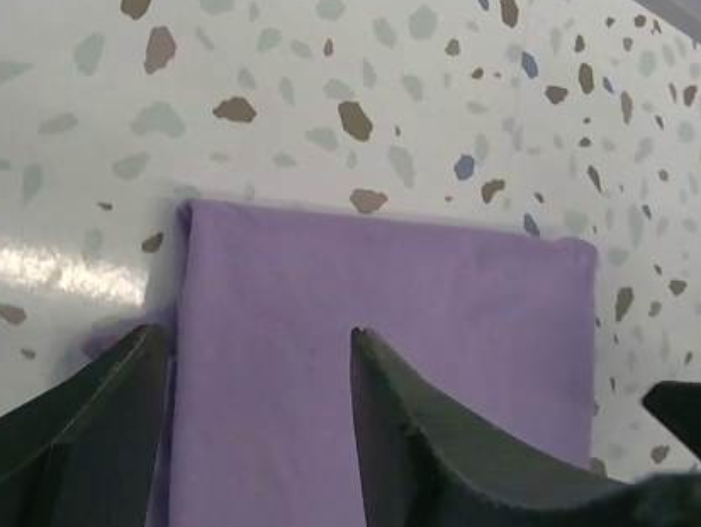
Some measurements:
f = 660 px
### How far is the surface at [669, 267] away from the surface at [275, 524]? Roughly is fine. Say it as you would aloud.
twelve inches

### How far is the surface at [328, 478] away from the surface at [29, 107]? Roughly is fine. Say it as you would aloud.
eight inches

### How far is the surface at [117, 63] away from the surface at [454, 318]? Roughly is fine. Say it as you would aloud.
eight inches

### The surface at [454, 318] is how far from the camera? Roughly is fine. Say it as you would aloud.
thirteen inches

### Is the surface at [255, 238] more distant from the camera than 8 inches? Write 1 for yes and 0 for no.
1

### The surface at [275, 524] — depth? Roughly is fine. Say it as you would aloud.
eleven inches

### camera to the surface at [328, 478] distance pls
Roughly is fine. Say it as you would aloud.
twelve inches

